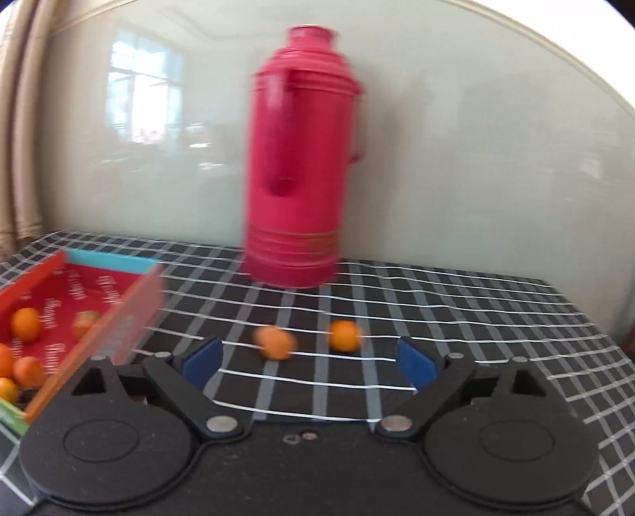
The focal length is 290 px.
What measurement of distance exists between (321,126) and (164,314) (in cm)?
28.7

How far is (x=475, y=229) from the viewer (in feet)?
1.65

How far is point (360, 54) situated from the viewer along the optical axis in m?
0.40

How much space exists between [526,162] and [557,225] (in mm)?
173

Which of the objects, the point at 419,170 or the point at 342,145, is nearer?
the point at 342,145

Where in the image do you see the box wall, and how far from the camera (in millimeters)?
(118, 322), 219 millimeters

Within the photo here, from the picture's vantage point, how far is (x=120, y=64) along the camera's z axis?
0.40 m

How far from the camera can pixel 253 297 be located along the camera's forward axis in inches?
14.54

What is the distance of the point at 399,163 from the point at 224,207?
31.9 centimetres

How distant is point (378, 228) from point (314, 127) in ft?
0.81

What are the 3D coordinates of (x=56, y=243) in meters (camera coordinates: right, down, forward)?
(-0.522, -0.054, 0.441)

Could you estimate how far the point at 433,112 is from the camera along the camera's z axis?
1.404 ft

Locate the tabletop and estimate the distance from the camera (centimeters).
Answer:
(456, 301), 40.7 centimeters

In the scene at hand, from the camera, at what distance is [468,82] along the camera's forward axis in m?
0.40

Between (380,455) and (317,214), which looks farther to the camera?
(317,214)

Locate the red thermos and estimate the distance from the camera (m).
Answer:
[298, 158], 0.333 m

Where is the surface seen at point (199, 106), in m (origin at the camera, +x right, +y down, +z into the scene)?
(-0.196, -0.291, 0.441)

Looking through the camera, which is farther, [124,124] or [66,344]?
[124,124]

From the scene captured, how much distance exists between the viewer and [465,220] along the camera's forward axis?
0.50 m

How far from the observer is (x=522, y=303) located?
412 mm
